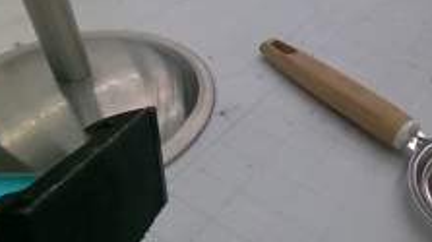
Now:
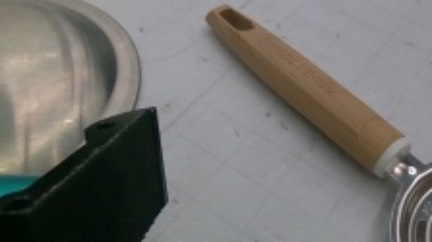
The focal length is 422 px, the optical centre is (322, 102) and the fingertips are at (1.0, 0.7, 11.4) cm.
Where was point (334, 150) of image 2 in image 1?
[363, 134]
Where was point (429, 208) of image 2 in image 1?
out of view
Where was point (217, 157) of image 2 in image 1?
[277, 139]
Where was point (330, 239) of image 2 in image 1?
[364, 190]
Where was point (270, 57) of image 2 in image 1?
[311, 70]
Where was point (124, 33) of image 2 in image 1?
[199, 59]
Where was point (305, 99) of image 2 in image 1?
[340, 97]
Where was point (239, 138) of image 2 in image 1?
[291, 127]
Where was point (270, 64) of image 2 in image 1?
[312, 75]
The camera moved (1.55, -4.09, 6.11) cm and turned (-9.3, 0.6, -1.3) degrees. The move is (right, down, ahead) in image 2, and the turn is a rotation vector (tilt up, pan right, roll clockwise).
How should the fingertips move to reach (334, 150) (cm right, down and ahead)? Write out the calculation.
Same point in image 1: (363, 134)
Lens distortion: small
Corrected for the turn = (363, 134) rotated by (9.3, -0.6, 1.3) degrees = (359, 66)
Parallax in y = 66 - 150 = -84 px
Pixels from centre = 66 - 102 = -36 px
Depth = (focal length × move down - pixels from centre × move ahead) / parallax = (422 × (-4.09) - (-36) × 6.11) / (-84) = (-1725.98 - (-219.96)) / (-84) = -1506.02 / (-84) = 17.9 cm
Right of the camera = (x - centre x) × depth / focal length = (334 - 322) × 17.9 / 422 = 0.5 cm
Down from the camera = (y - centre y) × depth / focal length = (150 - 102) × 17.9 / 422 = 2.0 cm
From the fingertips = (right, down, depth) - fingertips = (0.5, 2.0, 17.9) - (1.0, 0.7, 11.4) = (-0.5, 1.3, 6.5) cm
Between the fingers? no
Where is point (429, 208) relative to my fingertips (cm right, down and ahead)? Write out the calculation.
Same point in image 1: out of view, so can't triangulate
Depth ≈ 15.9 cm
Right of the camera = (x - centre x) × depth / focal length = (429 - 322) × 15.9 / 422 = 4.0 cm
Down from the camera = (y - centre y) × depth / focal length = (208 - 102) × 15.9 / 422 = 4.0 cm
From the fingertips = (right, down, depth) - fingertips = (4.0, 4.0, 15.9) - (1.0, 0.7, 11.4) = (3.0, 3.3, 4.5) cm
Between the fingers? no
